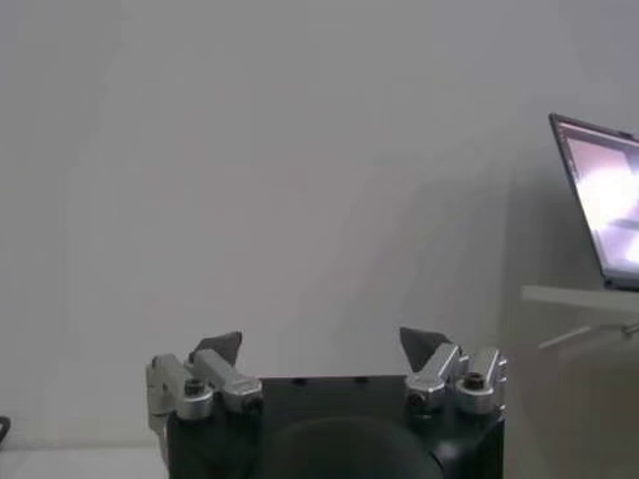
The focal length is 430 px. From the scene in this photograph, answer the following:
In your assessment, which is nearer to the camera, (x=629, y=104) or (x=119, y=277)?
(x=119, y=277)

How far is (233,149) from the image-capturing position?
1.710ft

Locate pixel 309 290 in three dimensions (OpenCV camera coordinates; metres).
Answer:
(-0.014, 0.065, 0.539)

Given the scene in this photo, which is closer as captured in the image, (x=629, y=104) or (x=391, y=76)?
(x=391, y=76)

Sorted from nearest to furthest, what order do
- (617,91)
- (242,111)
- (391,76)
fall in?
(242,111), (391,76), (617,91)

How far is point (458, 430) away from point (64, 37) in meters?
0.542

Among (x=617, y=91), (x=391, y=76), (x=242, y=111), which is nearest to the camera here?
(x=242, y=111)

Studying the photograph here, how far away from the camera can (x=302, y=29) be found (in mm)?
562

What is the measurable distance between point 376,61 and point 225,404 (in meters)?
0.552

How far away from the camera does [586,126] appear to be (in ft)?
2.028

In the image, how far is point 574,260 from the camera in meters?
0.673

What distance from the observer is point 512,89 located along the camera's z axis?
2.197 ft

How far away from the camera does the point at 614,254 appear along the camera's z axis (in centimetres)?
52.0

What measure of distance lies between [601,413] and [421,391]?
645mm

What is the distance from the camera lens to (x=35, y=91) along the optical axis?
454 millimetres

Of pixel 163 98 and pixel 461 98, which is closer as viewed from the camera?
pixel 163 98

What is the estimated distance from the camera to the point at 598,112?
0.725 m

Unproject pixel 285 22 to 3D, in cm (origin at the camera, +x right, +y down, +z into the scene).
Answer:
(-4.4, -27.9, 55.5)

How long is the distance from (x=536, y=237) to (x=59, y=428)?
67.5 centimetres

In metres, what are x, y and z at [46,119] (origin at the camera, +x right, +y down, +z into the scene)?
(-0.296, -0.130, 0.457)

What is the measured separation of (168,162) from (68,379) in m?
0.262

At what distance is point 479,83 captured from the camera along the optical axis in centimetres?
65.0

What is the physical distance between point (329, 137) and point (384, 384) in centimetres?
44.3
